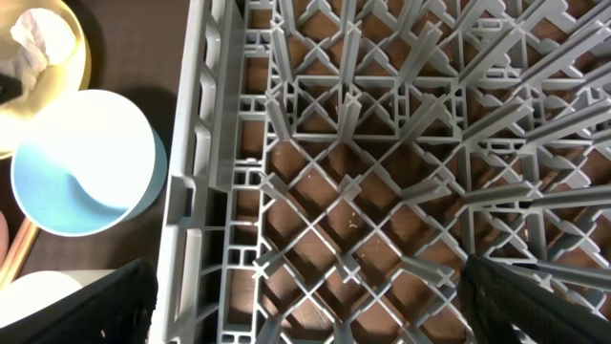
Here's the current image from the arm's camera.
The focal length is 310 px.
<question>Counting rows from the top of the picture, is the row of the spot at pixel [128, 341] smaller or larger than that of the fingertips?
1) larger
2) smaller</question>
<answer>1)</answer>
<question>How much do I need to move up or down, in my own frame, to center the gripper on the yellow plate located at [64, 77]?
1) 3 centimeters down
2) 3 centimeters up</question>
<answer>2)</answer>
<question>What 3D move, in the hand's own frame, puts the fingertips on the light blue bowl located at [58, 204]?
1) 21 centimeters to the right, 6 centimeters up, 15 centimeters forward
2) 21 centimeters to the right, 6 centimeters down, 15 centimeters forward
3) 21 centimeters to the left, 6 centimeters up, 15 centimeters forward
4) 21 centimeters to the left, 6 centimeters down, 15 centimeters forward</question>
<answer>4)</answer>
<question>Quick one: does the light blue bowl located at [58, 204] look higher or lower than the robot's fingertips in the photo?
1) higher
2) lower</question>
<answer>1)</answer>
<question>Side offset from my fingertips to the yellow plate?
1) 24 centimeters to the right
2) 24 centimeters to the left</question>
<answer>2)</answer>
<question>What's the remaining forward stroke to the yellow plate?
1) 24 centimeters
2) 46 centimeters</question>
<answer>1)</answer>
